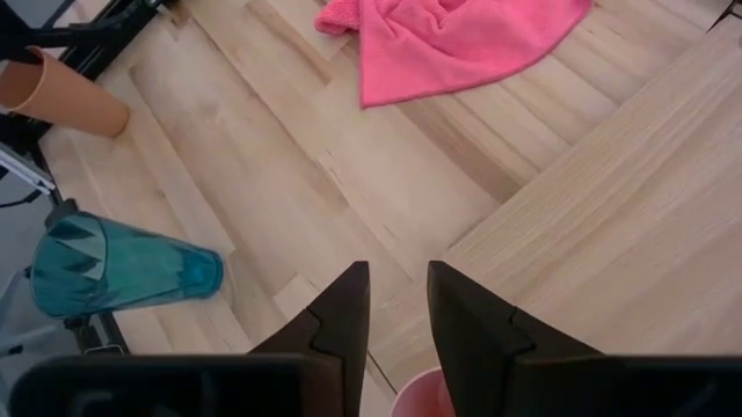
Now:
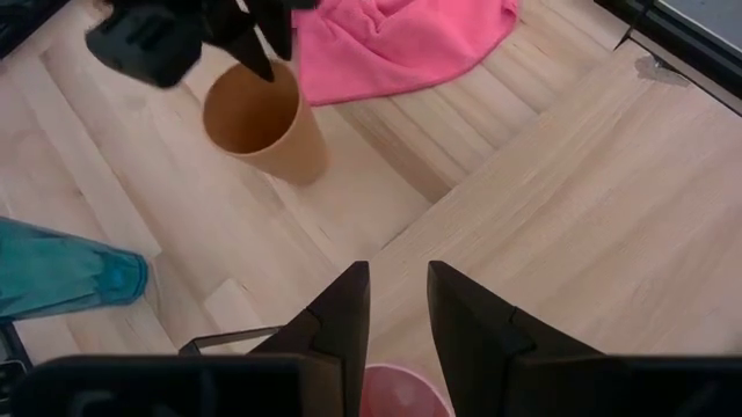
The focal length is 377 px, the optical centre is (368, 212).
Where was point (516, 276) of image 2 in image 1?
[595, 278]
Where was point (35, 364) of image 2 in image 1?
[130, 349]
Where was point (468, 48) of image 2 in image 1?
[537, 38]
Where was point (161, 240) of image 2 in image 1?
[235, 239]
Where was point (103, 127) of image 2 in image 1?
[182, 134]
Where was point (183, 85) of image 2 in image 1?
[252, 91]
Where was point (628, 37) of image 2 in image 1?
[730, 13]
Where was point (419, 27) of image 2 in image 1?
[483, 19]
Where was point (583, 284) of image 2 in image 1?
[674, 288]
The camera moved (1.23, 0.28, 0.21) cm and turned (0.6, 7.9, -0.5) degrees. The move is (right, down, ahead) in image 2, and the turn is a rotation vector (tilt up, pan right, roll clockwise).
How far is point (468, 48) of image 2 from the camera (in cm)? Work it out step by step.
Match in image 1: (537, 38)
Lens distortion: small
Without the rotation = (537, 38) rotated by (-0.6, -7.9, 0.5) degrees = (479, 52)
Parallax in x = 479 − 468 = 11 px
Pixels from centre = 479 − 368 = 111 px
Depth = (focal length × move right − pixels from centre × move ahead) ÷ parallax = (377 × 1.23 − 111 × 0.21) ÷ 11 = (463.71 − 23.31) ÷ 11 = 440.4 ÷ 11 = 40.0 cm
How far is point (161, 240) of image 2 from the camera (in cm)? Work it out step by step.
Match in image 1: (235, 239)
Lens distortion: small
Without the rotation = (235, 239) rotated by (-0.6, -7.9, 0.5) degrees = (173, 243)
Parallax in x = 173 − 161 = 12 px
Pixels from centre = 173 − 368 = -195 px
Depth = (focal length × move right − pixels from centre × move ahead) ÷ parallax = (377 × 1.23 − (-195) × 0.21) ÷ 12 = (463.71 − (-40.95)) ÷ 12 = 504.66 ÷ 12 = 42.1 cm
